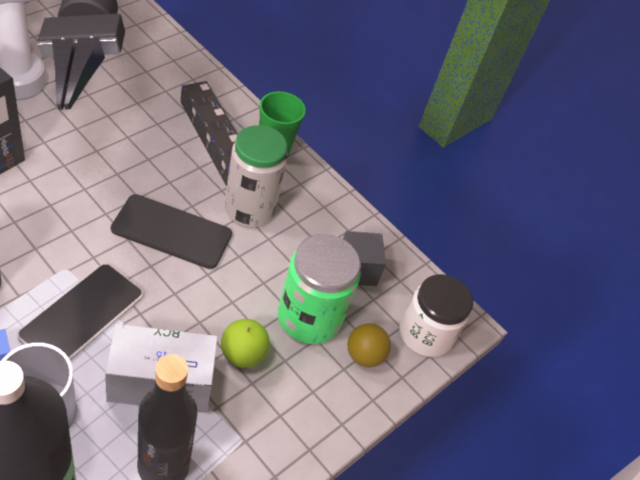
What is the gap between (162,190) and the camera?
3.838 ft

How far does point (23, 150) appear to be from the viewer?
113.9 cm

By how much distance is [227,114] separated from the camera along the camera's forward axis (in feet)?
4.240

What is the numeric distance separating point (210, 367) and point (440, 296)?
30.7cm

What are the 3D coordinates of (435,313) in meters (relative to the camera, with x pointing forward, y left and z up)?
(1.009, -0.145, -0.093)

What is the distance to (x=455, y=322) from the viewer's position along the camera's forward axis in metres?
1.015

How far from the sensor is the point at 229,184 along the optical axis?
111.9 cm

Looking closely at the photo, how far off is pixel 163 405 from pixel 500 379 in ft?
3.869

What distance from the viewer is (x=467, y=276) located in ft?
6.439

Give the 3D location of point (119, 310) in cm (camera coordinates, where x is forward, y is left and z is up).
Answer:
(102.4, 25.8, -9.0)

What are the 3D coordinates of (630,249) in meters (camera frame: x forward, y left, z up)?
(2.123, -0.813, -0.024)

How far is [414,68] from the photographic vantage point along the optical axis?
7.954 feet

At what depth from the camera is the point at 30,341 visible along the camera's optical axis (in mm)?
974

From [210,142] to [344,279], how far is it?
367 mm

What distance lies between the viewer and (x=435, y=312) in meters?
1.009
